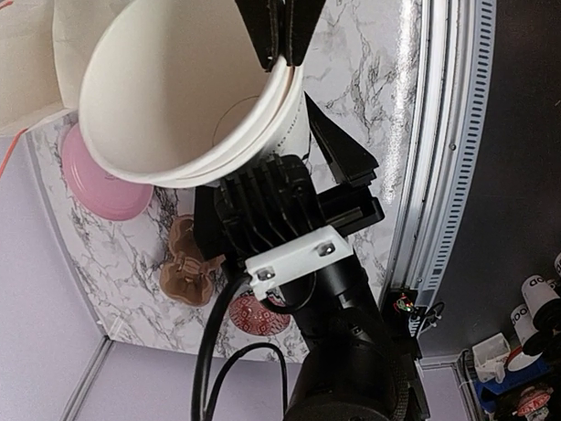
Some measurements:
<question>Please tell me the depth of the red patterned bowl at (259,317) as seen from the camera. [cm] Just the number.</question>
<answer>62.5</answer>
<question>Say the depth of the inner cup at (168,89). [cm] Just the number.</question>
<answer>14.6</answer>
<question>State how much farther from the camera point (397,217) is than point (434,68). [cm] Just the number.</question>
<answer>12.3</answer>
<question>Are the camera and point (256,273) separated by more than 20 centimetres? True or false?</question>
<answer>false</answer>
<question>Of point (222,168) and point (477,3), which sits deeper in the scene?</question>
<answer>point (477,3)</answer>
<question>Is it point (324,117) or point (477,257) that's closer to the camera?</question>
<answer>point (324,117)</answer>
